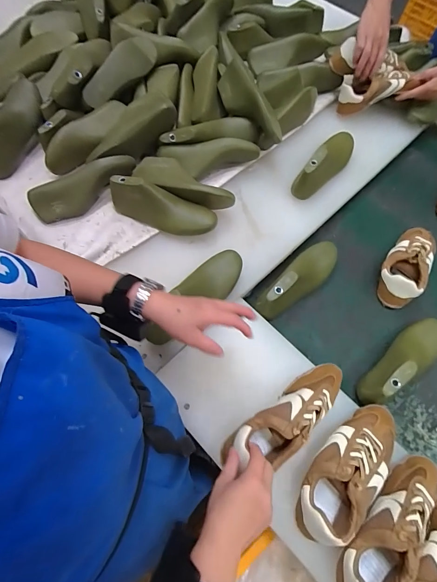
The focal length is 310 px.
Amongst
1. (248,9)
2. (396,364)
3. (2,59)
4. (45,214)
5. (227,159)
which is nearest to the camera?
(396,364)

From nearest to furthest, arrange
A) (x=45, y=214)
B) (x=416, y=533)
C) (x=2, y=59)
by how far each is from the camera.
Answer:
(x=416, y=533) < (x=45, y=214) < (x=2, y=59)

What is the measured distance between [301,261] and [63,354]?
0.533 metres

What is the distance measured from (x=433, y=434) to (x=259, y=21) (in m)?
1.170

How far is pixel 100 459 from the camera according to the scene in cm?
20.1

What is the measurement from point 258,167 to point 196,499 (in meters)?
0.719

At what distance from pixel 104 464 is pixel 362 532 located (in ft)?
1.409

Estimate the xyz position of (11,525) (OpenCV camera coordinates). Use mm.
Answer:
(-102, 116, 152)

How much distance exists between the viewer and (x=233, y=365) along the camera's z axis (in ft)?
1.876

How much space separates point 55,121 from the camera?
0.706m

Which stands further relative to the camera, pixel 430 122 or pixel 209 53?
pixel 430 122

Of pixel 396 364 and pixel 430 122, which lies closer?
pixel 396 364

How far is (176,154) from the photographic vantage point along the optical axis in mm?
734

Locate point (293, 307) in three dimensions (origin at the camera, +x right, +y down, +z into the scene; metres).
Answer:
(0.159, 0.035, 0.655)

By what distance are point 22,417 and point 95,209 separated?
2.034 ft

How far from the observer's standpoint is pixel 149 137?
70.9cm

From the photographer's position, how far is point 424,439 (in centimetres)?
57.7

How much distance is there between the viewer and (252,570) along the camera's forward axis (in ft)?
2.223

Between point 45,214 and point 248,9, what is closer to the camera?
point 45,214

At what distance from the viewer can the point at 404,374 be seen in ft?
1.773

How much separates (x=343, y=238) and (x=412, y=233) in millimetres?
161

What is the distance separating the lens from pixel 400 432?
574mm

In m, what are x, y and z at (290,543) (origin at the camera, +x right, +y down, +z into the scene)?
(0.109, 0.384, 0.470)
